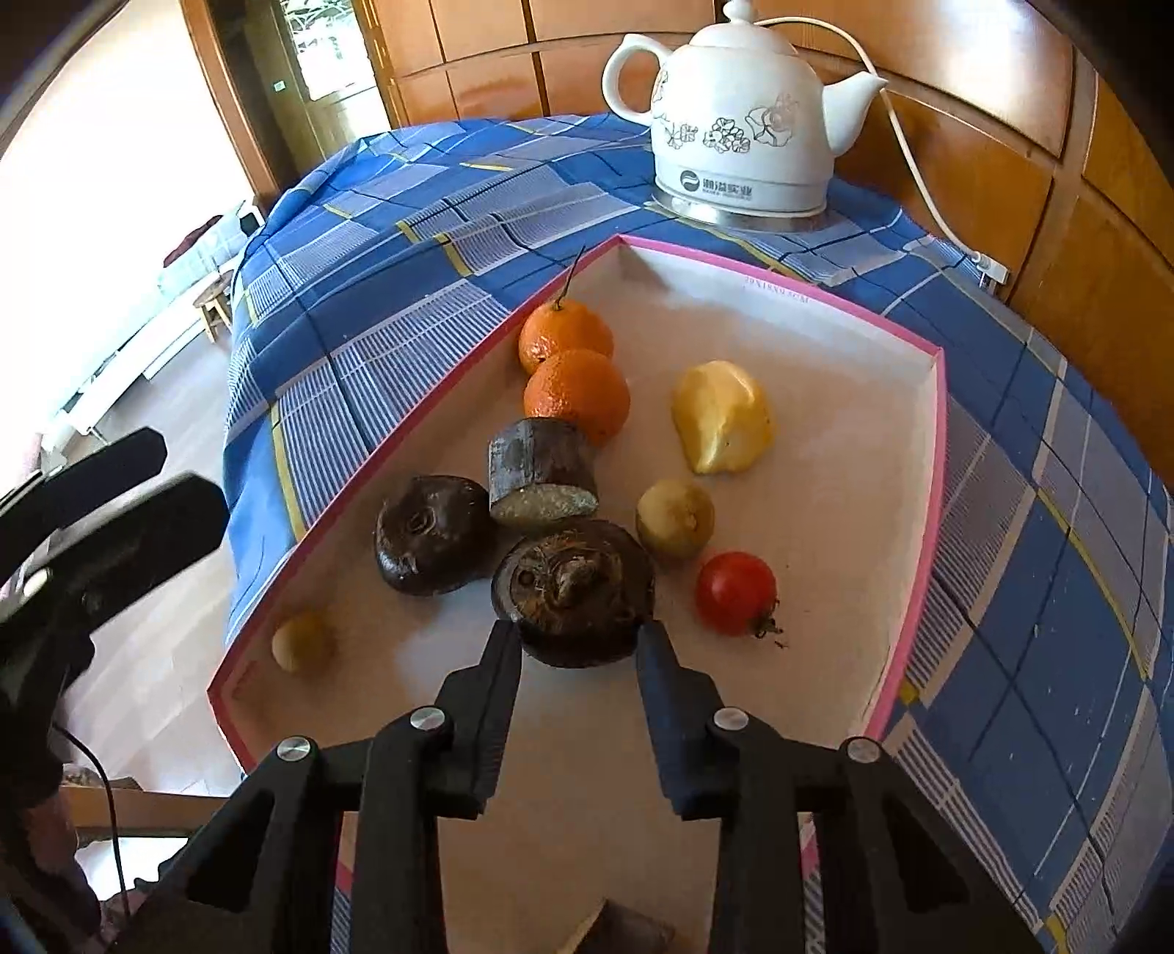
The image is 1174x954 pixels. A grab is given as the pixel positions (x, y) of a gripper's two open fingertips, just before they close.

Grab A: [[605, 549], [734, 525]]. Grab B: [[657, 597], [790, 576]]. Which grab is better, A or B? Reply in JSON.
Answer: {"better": "B", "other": "misses"}

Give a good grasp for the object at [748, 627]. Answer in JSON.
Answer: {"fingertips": [[666, 569], [798, 649]]}

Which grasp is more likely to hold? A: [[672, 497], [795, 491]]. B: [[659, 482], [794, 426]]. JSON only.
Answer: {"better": "B", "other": "slips"}

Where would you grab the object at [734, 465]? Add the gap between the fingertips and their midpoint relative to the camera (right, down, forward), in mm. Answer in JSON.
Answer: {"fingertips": [[662, 427], [773, 421]], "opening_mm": 47, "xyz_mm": [56, -35, 171]}

